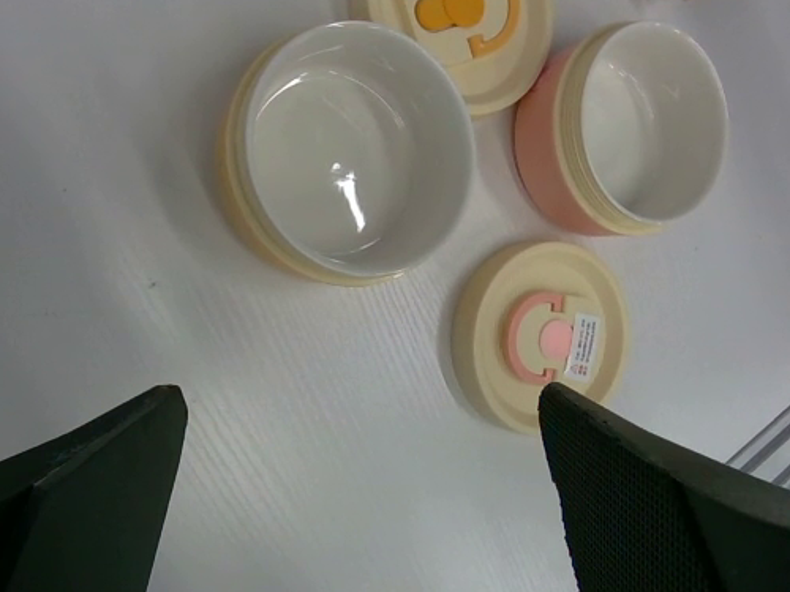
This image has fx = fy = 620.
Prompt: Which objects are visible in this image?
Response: Two bowls, two lids and gripper fingers

Prompt: Which is more close to camera, the cream bowl located at (x=353, y=149) or the pink bowl located at (x=629, y=122)?
Response: the cream bowl

Prompt: What does the cream bowl located at (x=353, y=149) measure across in centimeters? Roughly is fine.
Response: 11 cm

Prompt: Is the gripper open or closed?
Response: The gripper is open.

Prompt: What is the distance between the cream bowl located at (x=353, y=149) and the pink bowl located at (x=629, y=122), measured point to point in centimeters? Roughly is fine.
Response: 19 cm

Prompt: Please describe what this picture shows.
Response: The picture shows two round containers with white interiors and two cream lids resting on a pale surface, with dark gripper fingers at the lower edge.

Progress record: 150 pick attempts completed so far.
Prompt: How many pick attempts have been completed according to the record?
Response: 150 pick attempts

